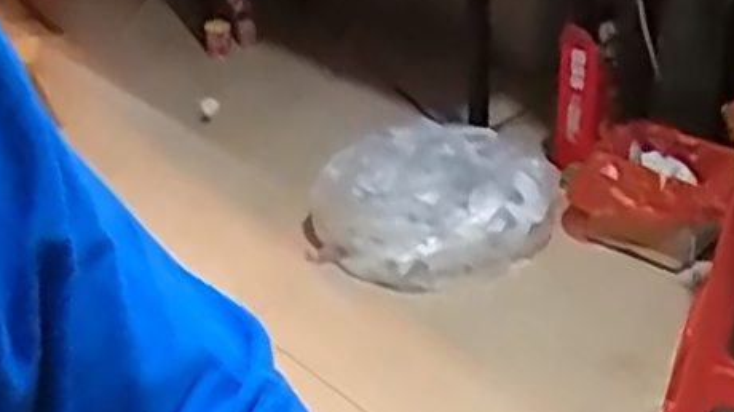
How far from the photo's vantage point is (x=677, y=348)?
1.41m

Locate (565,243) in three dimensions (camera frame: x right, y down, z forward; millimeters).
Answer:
(341, 64, 1716)

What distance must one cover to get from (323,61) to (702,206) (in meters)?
1.07

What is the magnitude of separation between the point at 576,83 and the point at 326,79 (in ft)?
2.32

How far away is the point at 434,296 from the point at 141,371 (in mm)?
1422

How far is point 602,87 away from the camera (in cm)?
177.3

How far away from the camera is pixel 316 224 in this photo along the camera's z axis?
1769 mm

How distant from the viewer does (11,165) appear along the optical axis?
0.781 feet

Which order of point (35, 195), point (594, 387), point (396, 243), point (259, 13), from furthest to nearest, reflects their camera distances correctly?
point (259, 13) → point (396, 243) → point (594, 387) → point (35, 195)

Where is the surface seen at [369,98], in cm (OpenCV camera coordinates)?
(0.5, -23.0, 215.8)

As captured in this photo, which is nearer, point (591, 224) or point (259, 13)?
point (591, 224)

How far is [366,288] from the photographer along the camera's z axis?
1664mm

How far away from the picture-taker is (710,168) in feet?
5.55

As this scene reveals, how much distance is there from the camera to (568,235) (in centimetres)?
174.5

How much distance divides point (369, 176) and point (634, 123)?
0.49 metres

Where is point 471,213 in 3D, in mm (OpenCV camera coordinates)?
(175, 12, 1685)

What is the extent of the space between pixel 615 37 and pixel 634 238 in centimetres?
34.5

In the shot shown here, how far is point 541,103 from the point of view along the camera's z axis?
7.058ft

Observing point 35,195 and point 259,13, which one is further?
point 259,13

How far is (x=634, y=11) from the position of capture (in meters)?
1.65

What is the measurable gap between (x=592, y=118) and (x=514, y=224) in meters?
0.28

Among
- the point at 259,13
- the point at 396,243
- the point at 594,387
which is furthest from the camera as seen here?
the point at 259,13

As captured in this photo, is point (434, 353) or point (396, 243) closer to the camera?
point (434, 353)
